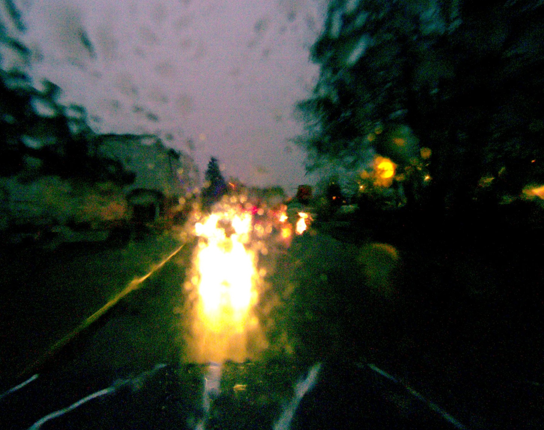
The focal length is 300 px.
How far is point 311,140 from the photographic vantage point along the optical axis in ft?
47.9

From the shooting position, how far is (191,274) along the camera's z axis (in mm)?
7640

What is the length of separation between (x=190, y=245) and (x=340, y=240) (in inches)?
298

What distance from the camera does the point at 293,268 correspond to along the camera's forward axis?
8.59m

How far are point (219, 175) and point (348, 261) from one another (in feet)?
223

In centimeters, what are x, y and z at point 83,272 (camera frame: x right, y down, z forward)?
(-480, 149, 705)

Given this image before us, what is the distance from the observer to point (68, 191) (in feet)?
45.9

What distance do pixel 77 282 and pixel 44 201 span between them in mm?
9938

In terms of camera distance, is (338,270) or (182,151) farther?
(182,151)

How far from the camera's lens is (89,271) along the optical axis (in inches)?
291

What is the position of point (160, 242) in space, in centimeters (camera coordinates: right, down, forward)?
(-531, 135, 1383)

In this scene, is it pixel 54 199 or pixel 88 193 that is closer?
pixel 54 199

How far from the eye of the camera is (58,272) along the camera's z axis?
7.04 meters

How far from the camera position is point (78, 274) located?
273 inches

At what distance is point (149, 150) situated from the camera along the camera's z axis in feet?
98.2

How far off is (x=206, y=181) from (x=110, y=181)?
58406 mm

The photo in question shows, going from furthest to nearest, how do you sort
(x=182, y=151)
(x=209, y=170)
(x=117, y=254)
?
(x=209, y=170), (x=182, y=151), (x=117, y=254)

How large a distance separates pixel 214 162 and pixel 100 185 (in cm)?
5987

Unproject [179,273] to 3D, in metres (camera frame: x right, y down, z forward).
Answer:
(-2.51, 1.58, 7.91)

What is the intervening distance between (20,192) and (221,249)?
1022cm

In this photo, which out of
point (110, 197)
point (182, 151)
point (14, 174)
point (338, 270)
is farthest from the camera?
point (182, 151)

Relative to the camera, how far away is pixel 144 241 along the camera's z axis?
46.3ft
